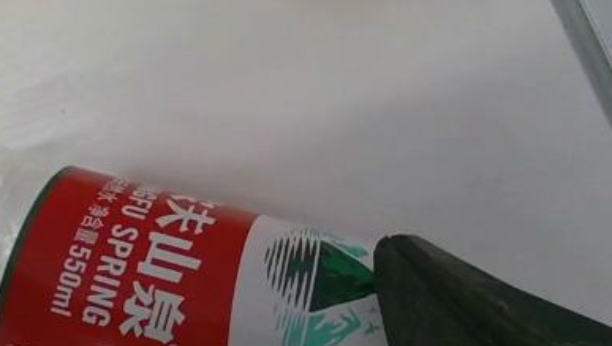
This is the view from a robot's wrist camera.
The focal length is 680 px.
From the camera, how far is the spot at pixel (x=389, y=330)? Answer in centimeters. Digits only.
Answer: 14.6
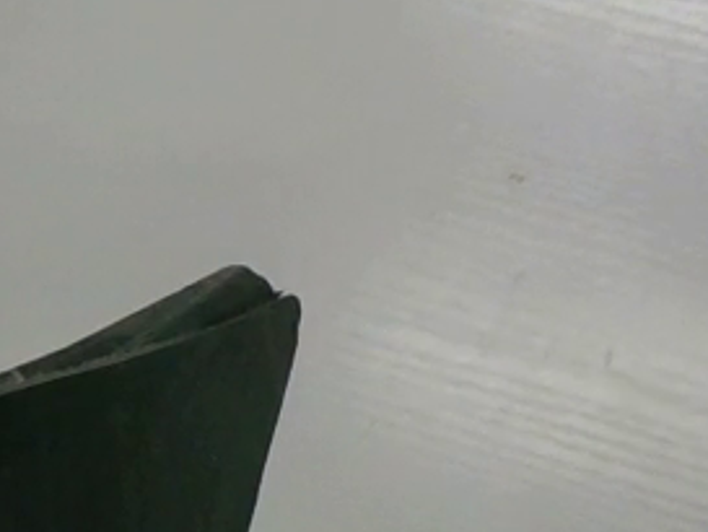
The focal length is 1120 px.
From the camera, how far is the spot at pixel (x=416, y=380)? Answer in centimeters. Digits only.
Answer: 34.0
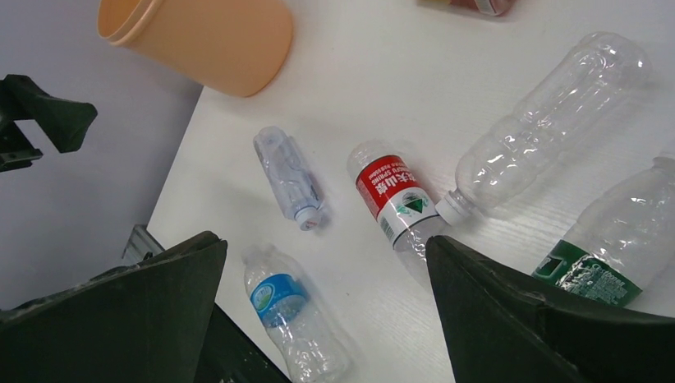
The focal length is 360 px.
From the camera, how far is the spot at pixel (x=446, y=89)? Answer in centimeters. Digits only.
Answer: 43.9
